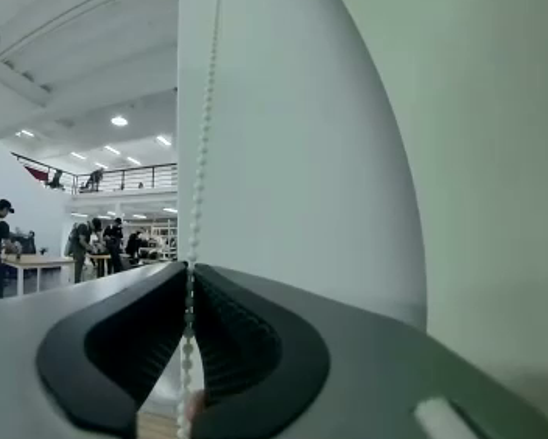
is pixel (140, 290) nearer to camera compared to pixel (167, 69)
Yes
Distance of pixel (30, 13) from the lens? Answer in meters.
0.54
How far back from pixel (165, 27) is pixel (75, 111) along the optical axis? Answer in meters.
0.35
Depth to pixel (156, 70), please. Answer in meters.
1.36
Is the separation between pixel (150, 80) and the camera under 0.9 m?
No
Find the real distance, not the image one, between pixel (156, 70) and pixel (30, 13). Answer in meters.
1.02
